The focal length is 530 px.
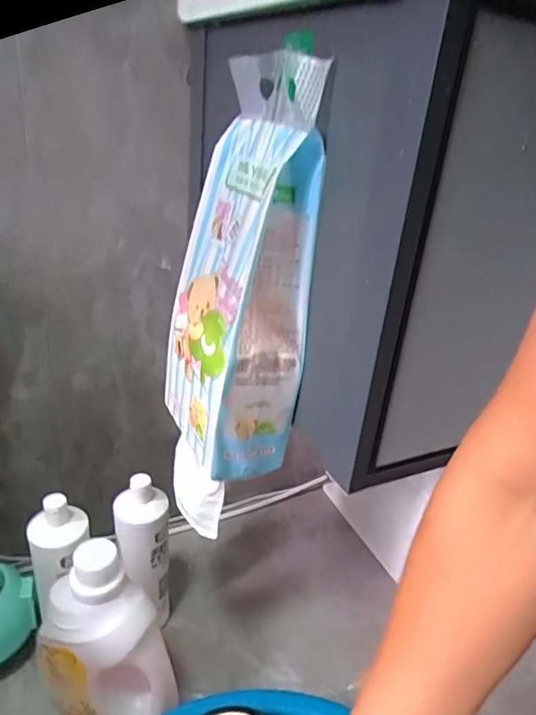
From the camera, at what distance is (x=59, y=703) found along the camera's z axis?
0.650m

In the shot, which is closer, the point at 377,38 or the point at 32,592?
the point at 377,38

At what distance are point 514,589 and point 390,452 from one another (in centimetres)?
22.1

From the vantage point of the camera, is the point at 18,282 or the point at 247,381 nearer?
the point at 247,381

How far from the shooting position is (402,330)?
432 millimetres

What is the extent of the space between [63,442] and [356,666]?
0.570 meters

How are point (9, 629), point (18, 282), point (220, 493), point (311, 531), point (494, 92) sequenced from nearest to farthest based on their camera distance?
point (494, 92) → point (220, 493) → point (9, 629) → point (18, 282) → point (311, 531)

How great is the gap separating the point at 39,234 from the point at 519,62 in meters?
0.599

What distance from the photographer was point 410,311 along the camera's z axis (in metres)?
0.428

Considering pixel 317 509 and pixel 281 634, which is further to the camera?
pixel 317 509

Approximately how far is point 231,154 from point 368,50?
0.186m

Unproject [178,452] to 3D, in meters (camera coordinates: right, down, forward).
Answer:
(-0.108, 0.115, 0.637)

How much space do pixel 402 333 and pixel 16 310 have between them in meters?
0.670

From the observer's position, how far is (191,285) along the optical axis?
587 mm

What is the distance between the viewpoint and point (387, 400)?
1.524 feet

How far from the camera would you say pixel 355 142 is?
16.61 inches

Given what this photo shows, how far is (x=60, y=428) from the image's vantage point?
0.846 meters

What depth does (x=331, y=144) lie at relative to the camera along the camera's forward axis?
17.45 inches

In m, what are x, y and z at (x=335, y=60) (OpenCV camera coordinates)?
(0.054, -0.239, 0.425)

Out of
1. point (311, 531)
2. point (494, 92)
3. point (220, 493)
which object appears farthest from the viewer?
point (311, 531)

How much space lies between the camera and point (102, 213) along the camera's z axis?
0.730 metres

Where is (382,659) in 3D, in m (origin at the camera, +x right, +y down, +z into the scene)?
(0.068, 0.181, 0.316)

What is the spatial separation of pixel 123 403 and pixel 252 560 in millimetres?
364
